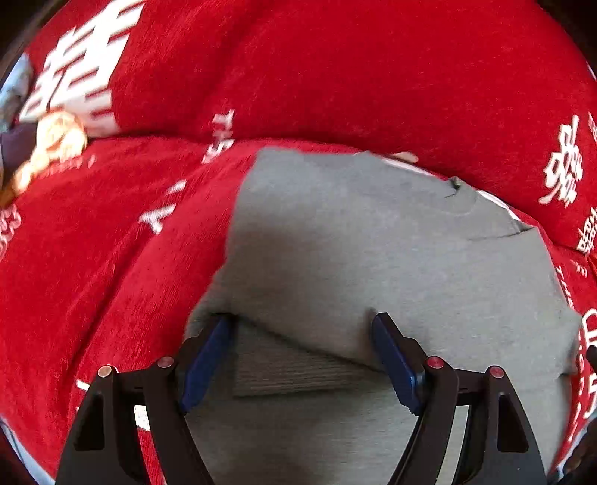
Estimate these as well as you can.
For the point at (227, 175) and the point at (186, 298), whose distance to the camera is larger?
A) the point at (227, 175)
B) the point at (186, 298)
A) the point at (227, 175)
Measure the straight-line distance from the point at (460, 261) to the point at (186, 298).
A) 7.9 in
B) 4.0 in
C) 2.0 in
A) 7.9 in
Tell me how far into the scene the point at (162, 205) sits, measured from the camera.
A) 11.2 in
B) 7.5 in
B) 7.5 in
